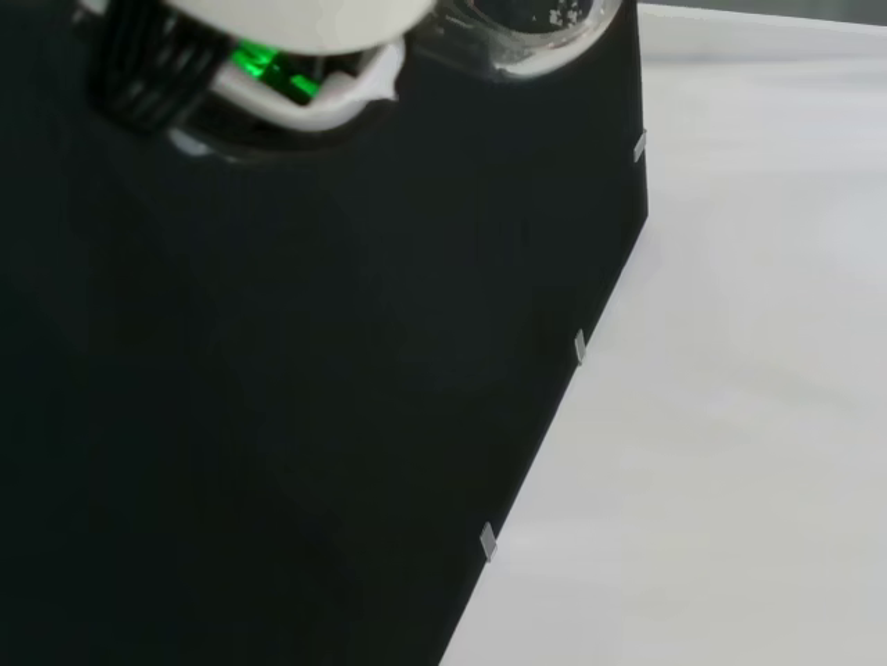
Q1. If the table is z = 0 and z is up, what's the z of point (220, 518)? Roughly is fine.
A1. ~0 centimetres

